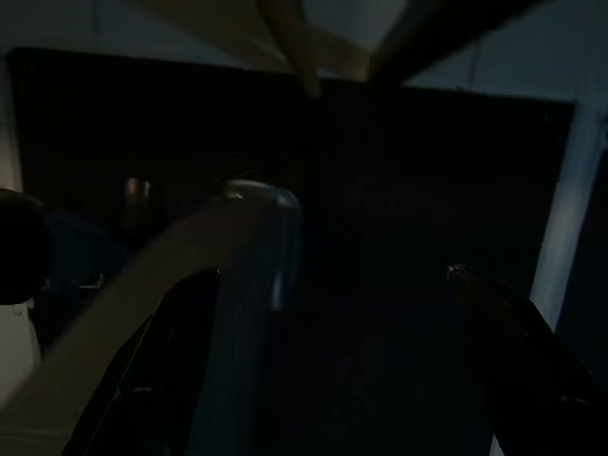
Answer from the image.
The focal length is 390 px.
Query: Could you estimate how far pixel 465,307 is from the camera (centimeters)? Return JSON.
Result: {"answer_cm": 10}
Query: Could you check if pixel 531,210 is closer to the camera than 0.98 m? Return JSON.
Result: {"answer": true}
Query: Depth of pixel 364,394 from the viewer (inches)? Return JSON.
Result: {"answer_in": 27}
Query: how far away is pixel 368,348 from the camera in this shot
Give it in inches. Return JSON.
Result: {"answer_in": 26}
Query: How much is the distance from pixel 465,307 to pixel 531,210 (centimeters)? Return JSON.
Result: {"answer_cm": 59}
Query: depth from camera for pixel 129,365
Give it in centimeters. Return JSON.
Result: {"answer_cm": 7}
